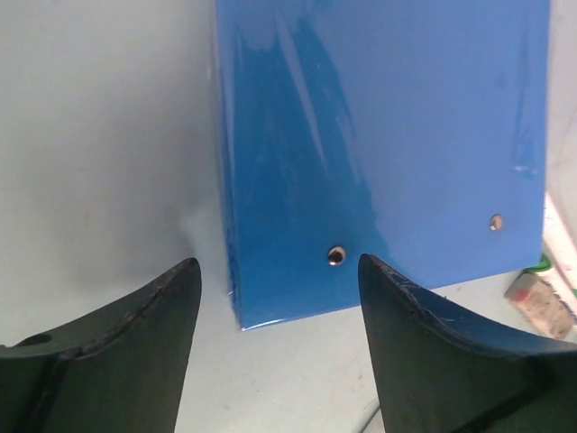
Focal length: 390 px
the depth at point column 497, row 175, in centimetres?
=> 18.6
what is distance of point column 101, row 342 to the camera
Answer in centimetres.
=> 7.0
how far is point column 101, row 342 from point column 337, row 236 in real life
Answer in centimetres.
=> 10.2
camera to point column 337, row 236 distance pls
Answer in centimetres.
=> 15.6
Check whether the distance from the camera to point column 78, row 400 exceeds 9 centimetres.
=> No.
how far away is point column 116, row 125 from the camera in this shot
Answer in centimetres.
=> 13.2
